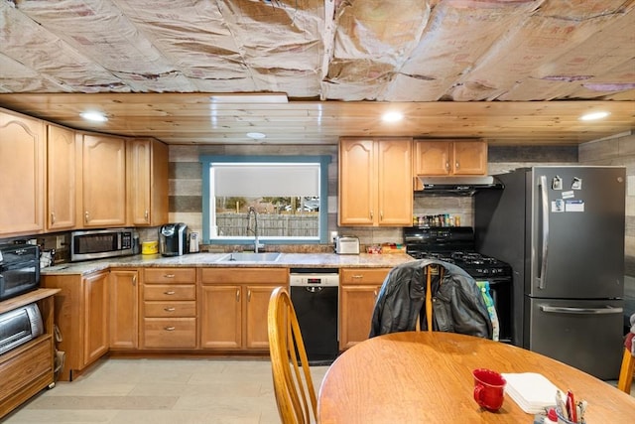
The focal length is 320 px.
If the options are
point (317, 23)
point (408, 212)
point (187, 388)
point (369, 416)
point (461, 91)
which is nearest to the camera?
point (369, 416)

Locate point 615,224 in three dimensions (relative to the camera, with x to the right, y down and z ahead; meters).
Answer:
(2.41, 0.10, 2.56)

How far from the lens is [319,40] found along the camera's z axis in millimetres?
1396

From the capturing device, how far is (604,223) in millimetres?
2566

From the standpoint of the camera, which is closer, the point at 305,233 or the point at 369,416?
the point at 369,416

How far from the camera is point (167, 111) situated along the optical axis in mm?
2369

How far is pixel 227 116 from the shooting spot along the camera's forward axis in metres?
2.50

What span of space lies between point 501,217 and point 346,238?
1525 millimetres

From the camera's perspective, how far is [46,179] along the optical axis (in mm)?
2557

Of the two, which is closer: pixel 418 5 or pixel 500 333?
pixel 418 5

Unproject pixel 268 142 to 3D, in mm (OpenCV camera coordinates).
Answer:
(-547, -774, 3527)

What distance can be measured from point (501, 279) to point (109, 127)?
3.80 metres

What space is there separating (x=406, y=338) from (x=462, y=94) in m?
1.52

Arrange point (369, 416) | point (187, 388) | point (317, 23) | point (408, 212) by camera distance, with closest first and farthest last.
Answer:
point (369, 416), point (317, 23), point (187, 388), point (408, 212)

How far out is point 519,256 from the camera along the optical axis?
109 inches

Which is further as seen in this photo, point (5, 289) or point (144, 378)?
point (144, 378)

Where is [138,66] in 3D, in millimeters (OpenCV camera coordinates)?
(-932, -759, 1646)

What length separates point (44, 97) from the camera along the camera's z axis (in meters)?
2.08

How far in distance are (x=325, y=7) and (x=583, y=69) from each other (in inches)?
56.7

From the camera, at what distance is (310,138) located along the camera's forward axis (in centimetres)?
331

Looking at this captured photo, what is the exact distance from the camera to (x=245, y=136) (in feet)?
10.5

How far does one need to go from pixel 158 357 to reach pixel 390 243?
2638 millimetres

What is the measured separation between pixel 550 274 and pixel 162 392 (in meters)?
3.26
